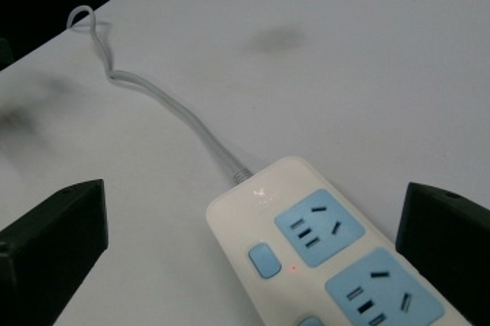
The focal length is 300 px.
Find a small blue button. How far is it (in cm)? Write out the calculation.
Location: (268, 267)
Endpoints: (257, 246), (273, 275)
Size in the image = sqrt((273 - 257)**2 + (275 - 246)**2) = 33 px
Physical size ~ 1.6 cm
Depth = focal length * physical size / size in the image = 300 * 1.6 / 33 = 14.5 cm
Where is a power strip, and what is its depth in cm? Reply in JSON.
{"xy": [329, 280], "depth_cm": 13.6}
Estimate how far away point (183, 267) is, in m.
0.194
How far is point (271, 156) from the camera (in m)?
0.228
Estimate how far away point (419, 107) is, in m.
0.215
